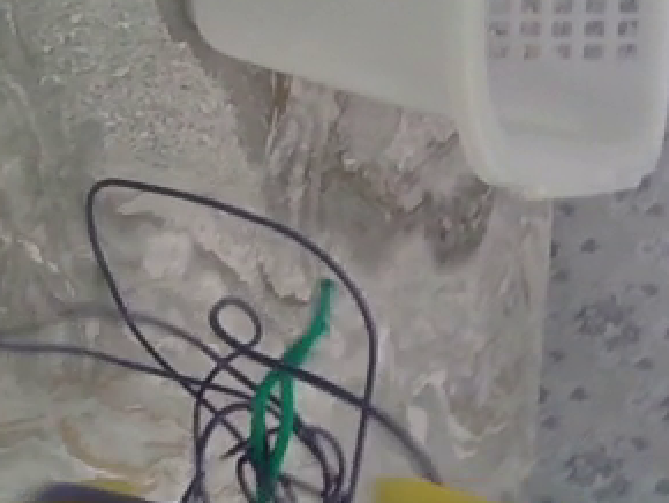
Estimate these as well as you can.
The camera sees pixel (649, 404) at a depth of 711 millimetres.
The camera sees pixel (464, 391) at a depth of 534 millimetres.
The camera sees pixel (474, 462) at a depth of 557 millimetres.
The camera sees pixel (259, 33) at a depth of 250 millimetres.
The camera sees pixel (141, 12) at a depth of 254 millimetres.
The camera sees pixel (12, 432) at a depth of 226 millimetres.
